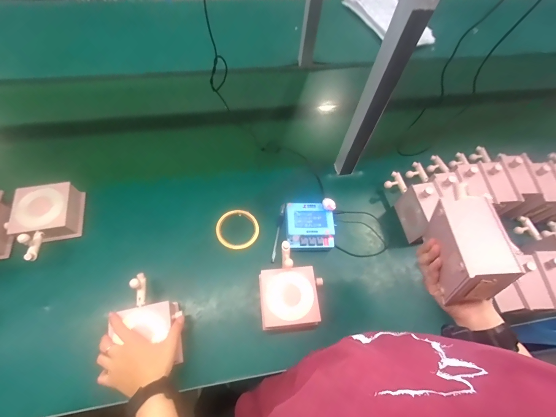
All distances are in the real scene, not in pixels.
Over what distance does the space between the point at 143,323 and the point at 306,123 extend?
683 millimetres

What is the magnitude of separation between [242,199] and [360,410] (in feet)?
1.76

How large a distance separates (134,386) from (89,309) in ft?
0.83

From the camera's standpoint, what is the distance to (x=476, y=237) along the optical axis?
0.32 meters

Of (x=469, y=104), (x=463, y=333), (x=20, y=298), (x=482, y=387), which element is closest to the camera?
(x=482, y=387)

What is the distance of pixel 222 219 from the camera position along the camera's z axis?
2.058 ft

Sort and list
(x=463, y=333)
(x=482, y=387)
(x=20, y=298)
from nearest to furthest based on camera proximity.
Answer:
(x=482, y=387), (x=463, y=333), (x=20, y=298)

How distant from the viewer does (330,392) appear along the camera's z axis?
0.858 feet

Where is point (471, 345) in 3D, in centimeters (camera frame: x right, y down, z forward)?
(19.1, 13.6, 27.7)

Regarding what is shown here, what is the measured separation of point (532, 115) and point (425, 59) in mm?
428

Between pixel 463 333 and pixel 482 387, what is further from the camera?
pixel 463 333

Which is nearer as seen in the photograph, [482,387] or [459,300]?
[482,387]

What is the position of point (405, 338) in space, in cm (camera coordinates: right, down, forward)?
(14.9, 15.2, 32.6)

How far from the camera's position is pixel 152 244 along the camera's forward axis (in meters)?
0.68

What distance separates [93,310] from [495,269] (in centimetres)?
70.8

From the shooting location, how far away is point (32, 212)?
1.819ft

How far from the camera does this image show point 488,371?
0.758 feet

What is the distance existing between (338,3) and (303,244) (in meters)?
1.07

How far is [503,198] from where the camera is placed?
59.6 centimetres

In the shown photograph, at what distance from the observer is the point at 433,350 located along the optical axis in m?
0.29

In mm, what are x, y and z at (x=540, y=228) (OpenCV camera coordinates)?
(626, 47, 665)

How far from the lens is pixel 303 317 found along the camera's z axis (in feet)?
1.67

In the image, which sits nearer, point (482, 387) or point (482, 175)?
point (482, 387)
